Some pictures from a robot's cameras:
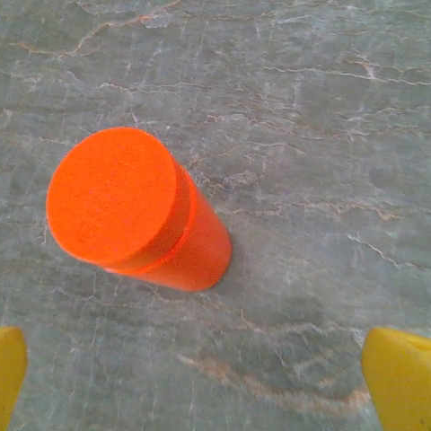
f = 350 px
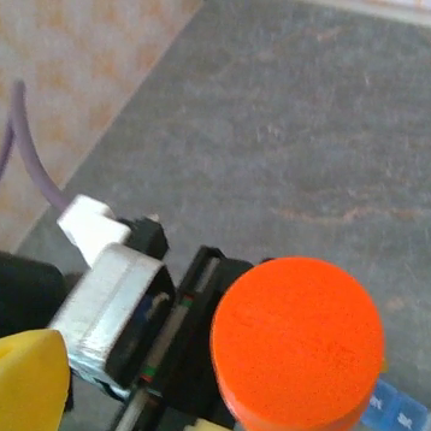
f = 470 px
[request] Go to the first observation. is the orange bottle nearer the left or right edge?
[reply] left
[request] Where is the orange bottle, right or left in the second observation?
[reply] right
